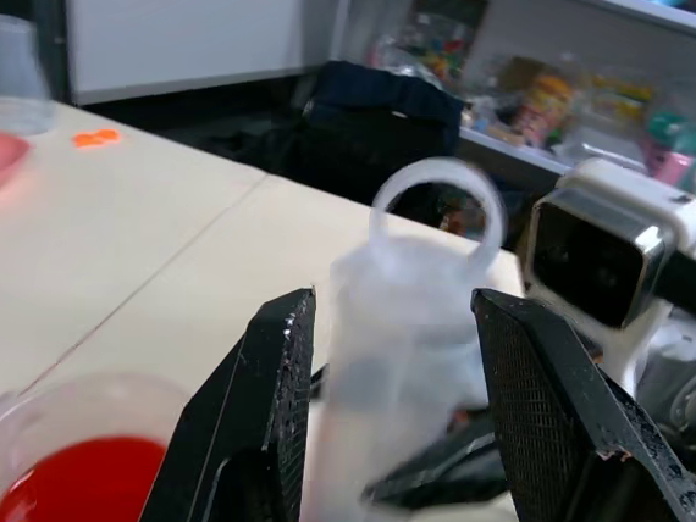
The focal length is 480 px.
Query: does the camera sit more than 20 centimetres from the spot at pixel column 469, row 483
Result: No.
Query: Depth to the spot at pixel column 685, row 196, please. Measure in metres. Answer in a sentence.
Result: In this image, the depth of the spot at pixel column 685, row 196 is roughly 0.141 metres.
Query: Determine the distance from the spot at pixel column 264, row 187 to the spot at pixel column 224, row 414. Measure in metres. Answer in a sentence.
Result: Measured in 3D, the distance from the spot at pixel column 264, row 187 to the spot at pixel column 224, row 414 is 0.654 metres.
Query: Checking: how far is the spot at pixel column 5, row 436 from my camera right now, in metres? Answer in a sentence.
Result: The spot at pixel column 5, row 436 sits 0.200 metres from the camera.
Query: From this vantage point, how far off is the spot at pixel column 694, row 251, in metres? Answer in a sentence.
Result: The spot at pixel column 694, row 251 lies at roughly 0.143 metres from the camera.
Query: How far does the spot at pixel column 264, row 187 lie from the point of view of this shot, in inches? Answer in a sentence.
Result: From the viewpoint of this photo, the spot at pixel column 264, row 187 is 27.5 inches away.
